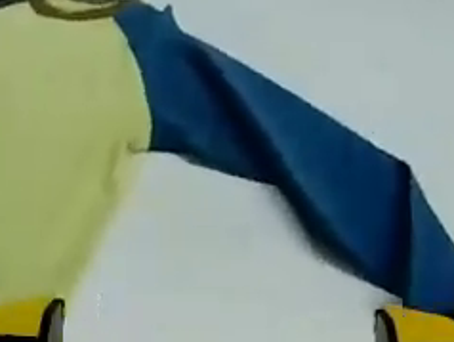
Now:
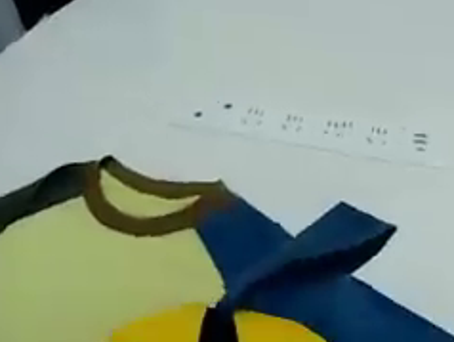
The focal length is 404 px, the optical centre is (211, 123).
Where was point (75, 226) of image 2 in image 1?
[20, 17]
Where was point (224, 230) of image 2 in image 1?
[135, 19]
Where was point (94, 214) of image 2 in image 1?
[36, 11]
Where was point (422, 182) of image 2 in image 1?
[296, 20]
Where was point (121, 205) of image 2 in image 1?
[58, 5]
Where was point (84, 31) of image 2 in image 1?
out of view
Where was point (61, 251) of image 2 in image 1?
[4, 29]
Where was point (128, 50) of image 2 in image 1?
out of view
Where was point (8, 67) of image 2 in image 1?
out of view
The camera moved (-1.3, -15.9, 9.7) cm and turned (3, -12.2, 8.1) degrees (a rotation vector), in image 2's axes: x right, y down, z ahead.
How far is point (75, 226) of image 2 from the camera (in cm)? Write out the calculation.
In image 1: (20, 17)
Lens distortion: too large to triangulate
Depth ≈ 33.3 cm
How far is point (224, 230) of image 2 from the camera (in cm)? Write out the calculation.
In image 1: (135, 19)
Lens distortion: small
Without the rotation = (135, 19) rotated by (-3, 12.2, -8.1) degrees = (210, 48)
Shift in y = 48 - 230 = -182 px
Pixels from centre = 48 - 123 = -75 px
Depth = (focal length × move down - pixels from centre × move ahead) / shift = (404 × (-15.9) - (-75) × 9.7) / (-182) = (-6423.6 - (-727.5)) / (-182) = -5696.1 / (-182) = 31.3 cm
